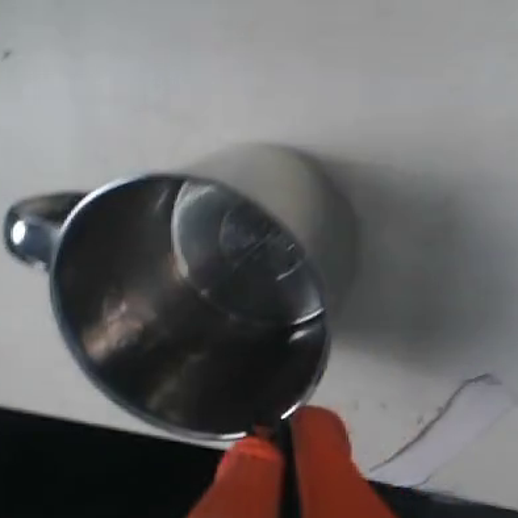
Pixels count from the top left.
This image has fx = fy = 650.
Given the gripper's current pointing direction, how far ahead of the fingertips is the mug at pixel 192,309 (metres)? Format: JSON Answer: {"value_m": 0.130}
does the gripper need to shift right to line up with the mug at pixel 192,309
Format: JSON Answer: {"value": false}
